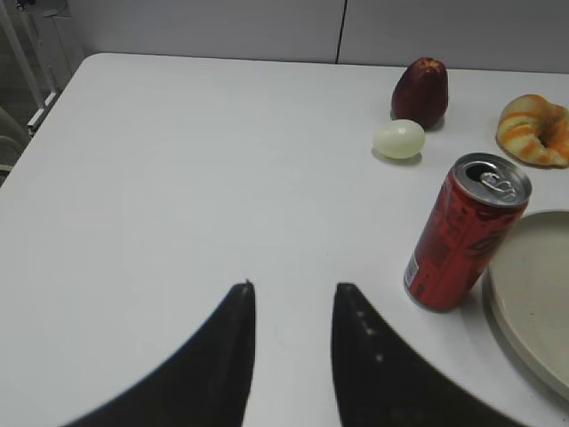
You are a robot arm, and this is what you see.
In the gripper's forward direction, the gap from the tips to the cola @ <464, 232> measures 17.4 centimeters.
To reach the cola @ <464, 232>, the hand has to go right.
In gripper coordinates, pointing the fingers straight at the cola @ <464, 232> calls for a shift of 11.9 centimeters right and 5.4 centimeters down.
